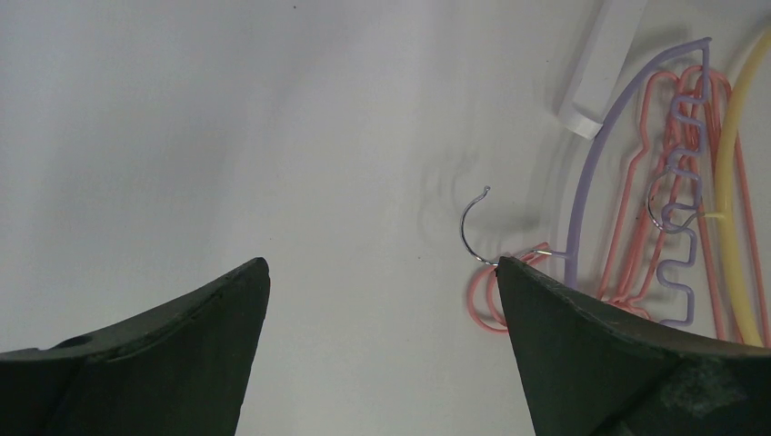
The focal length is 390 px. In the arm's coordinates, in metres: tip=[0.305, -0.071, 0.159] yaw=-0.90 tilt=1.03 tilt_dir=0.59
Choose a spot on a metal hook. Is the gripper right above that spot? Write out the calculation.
Metal hook: pixel (531, 250)
Going straight down, the gripper lands at: (359, 271)
Gap right in the image ≈ 0.137 m
Gap up in the image ≈ 0.016 m
Image right, in the arm's axes = (cos(yaw), sin(yaw)) = (cos(-0.90), sin(-0.90)) = (0.622, -0.783)
Image up, in the arm's axes = (-sin(yaw), cos(yaw)) = (0.783, 0.622)
Move = gap right * image right + gap up * image up = 0.137 * (0.622, -0.783) + 0.016 * (0.783, 0.622) = (0.098, -0.097) m
Target = tip + move = (0.305, -0.071) + (0.098, -0.097) = (0.403, -0.168) m
Distance to move = sqrt(0.098^2 + (-0.097)^2) = 0.138 m
Lined up (within 0.02 m)? 0.138 >= 0.02, so no
